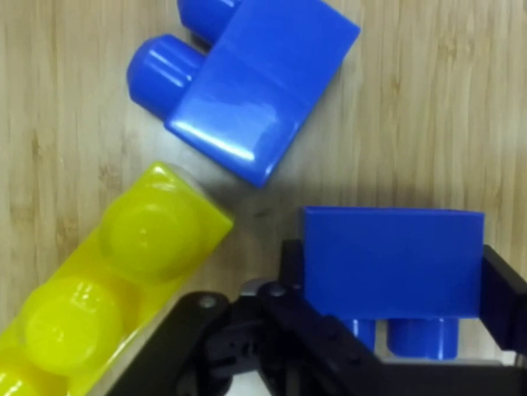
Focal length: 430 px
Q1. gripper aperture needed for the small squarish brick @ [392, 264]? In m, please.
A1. 0.060

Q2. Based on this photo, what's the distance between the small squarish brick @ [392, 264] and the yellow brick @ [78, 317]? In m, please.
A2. 0.092

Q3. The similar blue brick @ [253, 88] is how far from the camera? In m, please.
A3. 0.137

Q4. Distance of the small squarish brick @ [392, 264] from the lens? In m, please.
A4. 0.139

